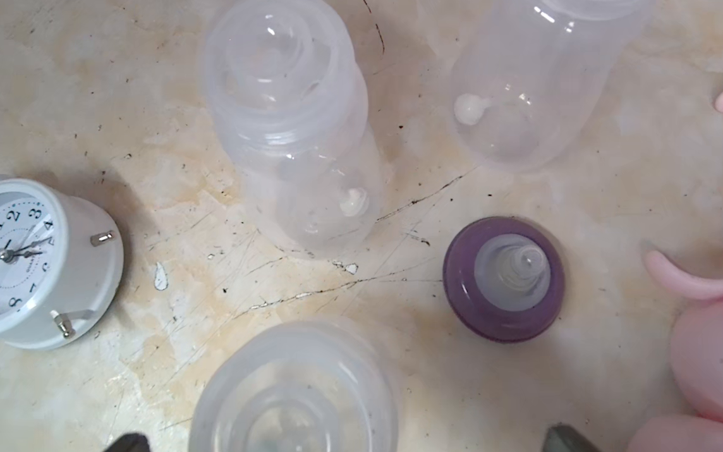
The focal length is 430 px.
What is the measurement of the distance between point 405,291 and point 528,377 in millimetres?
80

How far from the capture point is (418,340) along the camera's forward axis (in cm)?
24.7

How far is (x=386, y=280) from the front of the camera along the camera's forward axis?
257 mm

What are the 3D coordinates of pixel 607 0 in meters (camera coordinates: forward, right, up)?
(0.160, 0.090, 0.077)

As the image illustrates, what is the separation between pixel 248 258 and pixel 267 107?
14.2 centimetres

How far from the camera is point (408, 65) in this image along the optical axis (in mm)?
301

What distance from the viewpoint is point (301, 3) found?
0.464 feet

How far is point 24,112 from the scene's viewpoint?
0.286 m

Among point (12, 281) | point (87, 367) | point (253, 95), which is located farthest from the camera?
point (87, 367)

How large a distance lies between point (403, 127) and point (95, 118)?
212 millimetres

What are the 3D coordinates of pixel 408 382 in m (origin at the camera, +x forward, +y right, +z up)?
(0.240, 0.026, -0.082)

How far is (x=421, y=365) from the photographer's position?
0.243 meters

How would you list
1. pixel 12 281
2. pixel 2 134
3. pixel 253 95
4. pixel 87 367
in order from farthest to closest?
pixel 2 134 → pixel 87 367 → pixel 12 281 → pixel 253 95

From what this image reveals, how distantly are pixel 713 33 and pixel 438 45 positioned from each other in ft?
0.646

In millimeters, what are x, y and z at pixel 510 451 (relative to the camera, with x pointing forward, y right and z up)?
(231, 79, -112)

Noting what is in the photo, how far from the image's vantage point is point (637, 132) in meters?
0.290

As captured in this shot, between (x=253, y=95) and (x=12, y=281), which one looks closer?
(x=253, y=95)

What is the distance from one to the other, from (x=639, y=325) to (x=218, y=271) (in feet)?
0.816

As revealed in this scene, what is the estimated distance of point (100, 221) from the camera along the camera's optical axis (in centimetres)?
24.1

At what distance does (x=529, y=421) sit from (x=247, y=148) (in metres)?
0.202

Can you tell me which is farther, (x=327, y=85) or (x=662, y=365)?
(x=662, y=365)

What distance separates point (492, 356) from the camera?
24.5 cm

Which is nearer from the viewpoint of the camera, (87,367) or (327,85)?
(327,85)
